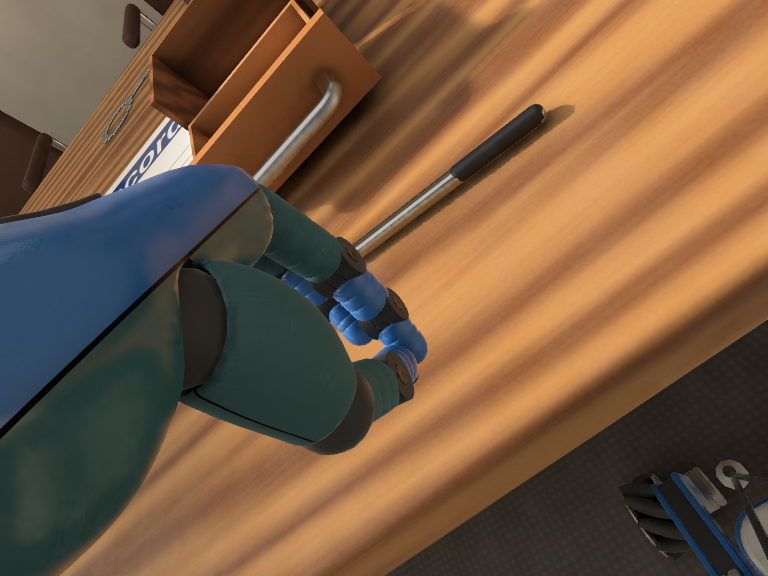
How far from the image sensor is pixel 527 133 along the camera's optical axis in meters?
0.294

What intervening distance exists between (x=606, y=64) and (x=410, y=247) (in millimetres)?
160

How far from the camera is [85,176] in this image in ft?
3.392

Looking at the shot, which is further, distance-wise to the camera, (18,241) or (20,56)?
(20,56)

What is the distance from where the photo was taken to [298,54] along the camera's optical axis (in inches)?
14.55

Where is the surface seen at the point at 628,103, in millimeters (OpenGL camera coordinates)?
(134, 101, -262)

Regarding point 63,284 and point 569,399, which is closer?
point 63,284

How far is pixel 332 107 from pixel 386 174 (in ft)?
0.209

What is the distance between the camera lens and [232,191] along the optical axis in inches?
4.46

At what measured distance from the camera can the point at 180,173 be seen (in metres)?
0.110

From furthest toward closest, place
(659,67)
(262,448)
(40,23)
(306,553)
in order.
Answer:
1. (40,23)
2. (262,448)
3. (306,553)
4. (659,67)

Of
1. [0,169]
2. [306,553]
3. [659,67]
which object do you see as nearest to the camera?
[659,67]

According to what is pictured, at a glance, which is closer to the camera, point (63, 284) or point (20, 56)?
point (63, 284)

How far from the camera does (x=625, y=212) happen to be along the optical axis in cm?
23.9

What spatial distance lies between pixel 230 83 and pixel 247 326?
458mm

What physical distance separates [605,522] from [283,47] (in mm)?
899

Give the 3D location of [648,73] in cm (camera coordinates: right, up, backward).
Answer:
(14.5, 11.7, -26.2)

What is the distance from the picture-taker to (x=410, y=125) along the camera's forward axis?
0.378 metres

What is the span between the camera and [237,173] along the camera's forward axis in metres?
0.123

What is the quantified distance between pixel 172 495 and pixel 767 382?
89.2cm

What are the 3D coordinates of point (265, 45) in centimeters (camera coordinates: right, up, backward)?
(-11.4, 23.3, -45.9)

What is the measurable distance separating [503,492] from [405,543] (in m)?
0.063

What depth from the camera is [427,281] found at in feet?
0.994
